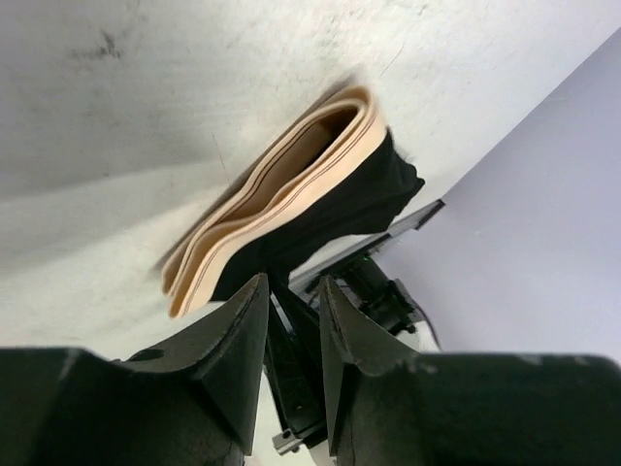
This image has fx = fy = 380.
Question: Are my fingertips within 90 mm of the black fabric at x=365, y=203? (yes/no)
Answer: No

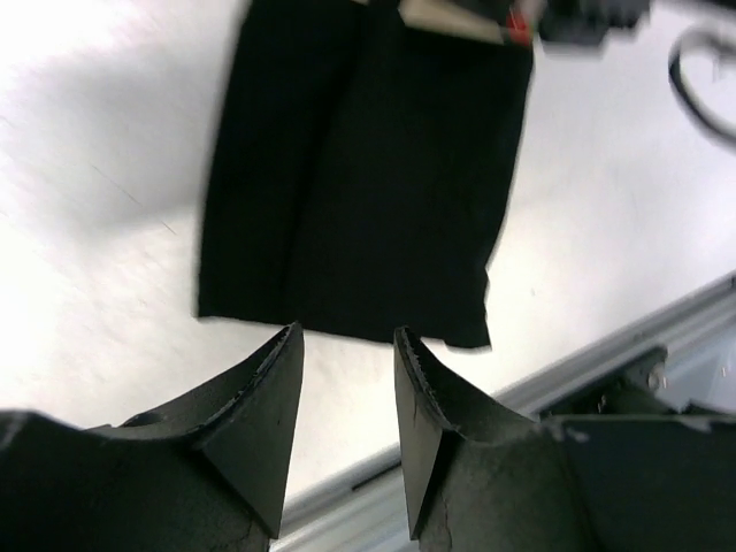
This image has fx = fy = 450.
Question: Are my fingertips within 190 mm of the black fabric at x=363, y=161? (yes/no)
Answer: Yes

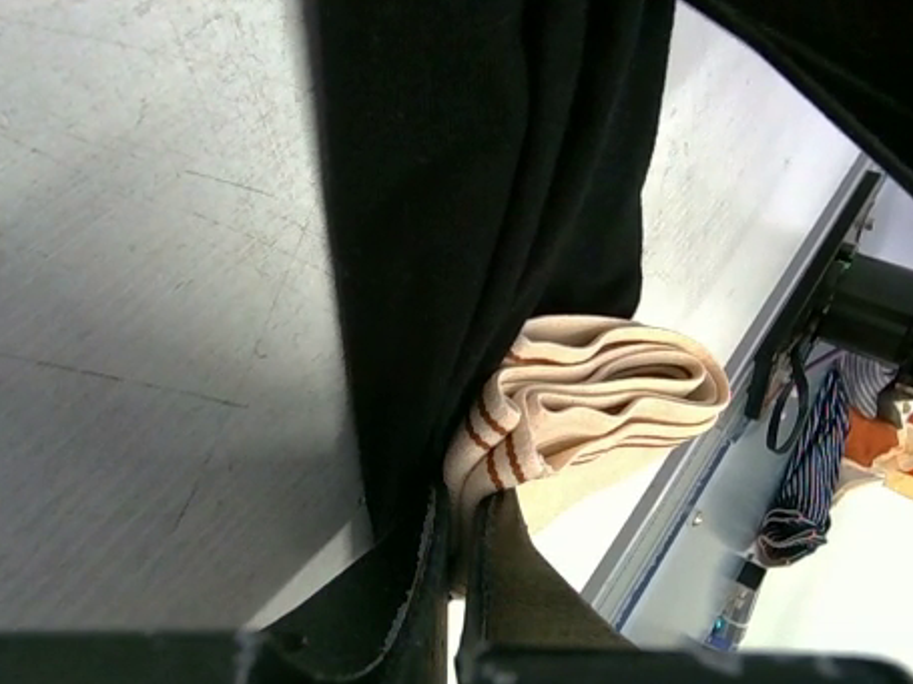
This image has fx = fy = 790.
Question: Are my fingertips within 33 mm of the black cloth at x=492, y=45? (yes/no)
Answer: No

